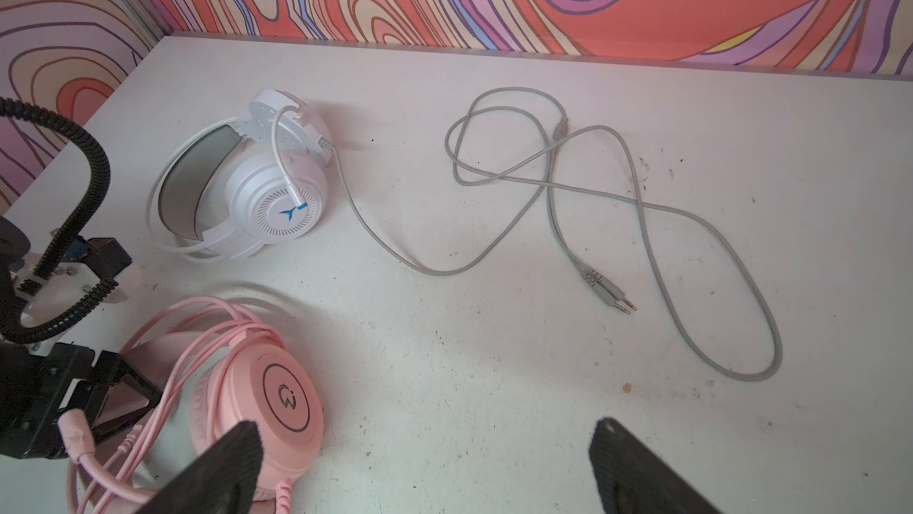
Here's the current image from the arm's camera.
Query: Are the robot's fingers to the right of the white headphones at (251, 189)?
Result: Yes
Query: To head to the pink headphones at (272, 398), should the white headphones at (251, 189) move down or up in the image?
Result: down
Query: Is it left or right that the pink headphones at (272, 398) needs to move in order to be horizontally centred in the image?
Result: right
